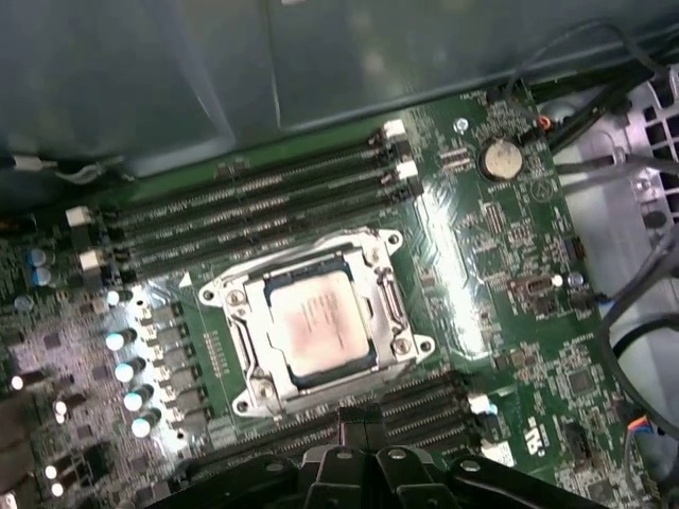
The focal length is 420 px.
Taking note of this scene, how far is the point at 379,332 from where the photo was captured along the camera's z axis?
0.663 feet

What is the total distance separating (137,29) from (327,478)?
119mm

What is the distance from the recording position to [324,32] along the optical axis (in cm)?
12.8

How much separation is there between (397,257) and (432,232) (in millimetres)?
22

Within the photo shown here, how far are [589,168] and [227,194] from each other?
0.20 meters

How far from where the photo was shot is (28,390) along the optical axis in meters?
0.19

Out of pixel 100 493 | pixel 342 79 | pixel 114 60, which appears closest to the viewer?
pixel 114 60

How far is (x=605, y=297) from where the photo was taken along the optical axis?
20.5cm

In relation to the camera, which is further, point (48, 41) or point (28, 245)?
point (28, 245)

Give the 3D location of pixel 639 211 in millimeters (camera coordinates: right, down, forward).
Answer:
(175, -27, 241)

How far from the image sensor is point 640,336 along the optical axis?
0.748 feet

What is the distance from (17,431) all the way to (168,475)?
2.67 inches

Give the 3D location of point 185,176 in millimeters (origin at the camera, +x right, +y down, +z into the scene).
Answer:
(-73, -40, 203)

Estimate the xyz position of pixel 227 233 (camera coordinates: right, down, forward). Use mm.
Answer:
(-53, -12, 203)

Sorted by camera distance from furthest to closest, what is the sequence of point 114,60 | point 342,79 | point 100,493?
point 100,493, point 342,79, point 114,60

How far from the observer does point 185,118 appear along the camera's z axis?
16.2cm

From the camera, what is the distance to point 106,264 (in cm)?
18.4

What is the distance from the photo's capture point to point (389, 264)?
20.7cm

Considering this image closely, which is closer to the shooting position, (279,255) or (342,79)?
(342,79)

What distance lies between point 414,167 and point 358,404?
0.385ft

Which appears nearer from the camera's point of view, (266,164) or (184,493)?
(184,493)

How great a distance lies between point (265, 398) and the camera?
19.7cm

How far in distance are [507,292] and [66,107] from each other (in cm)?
20.4
